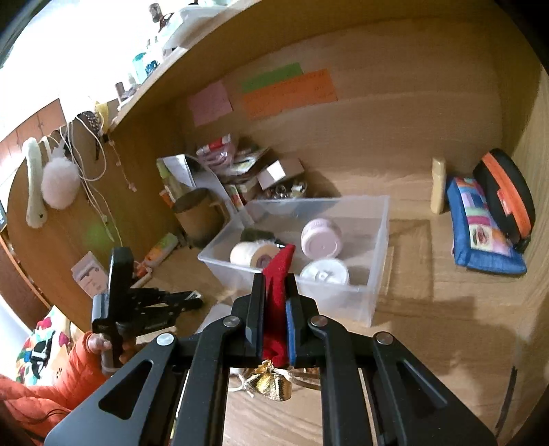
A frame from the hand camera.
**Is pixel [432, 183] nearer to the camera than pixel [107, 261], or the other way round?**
Pixel [432, 183].

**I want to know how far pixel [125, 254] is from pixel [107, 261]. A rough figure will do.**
29cm.

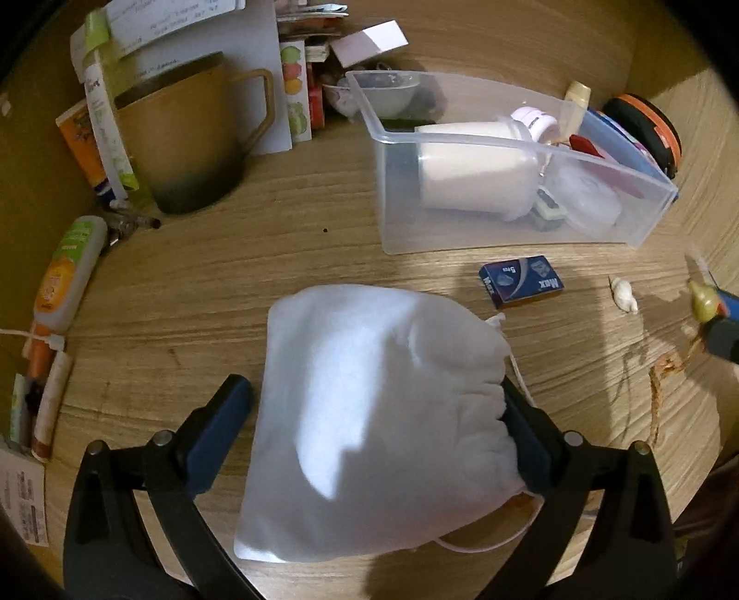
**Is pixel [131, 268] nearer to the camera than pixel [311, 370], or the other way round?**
Pixel [311, 370].

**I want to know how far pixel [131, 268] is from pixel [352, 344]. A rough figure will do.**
19cm.

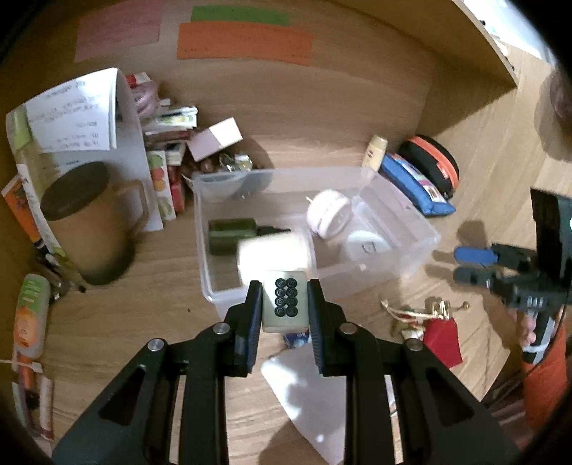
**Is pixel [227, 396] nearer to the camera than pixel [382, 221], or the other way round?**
Pixel [227, 396].

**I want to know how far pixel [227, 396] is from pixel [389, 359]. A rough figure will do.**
15cm.

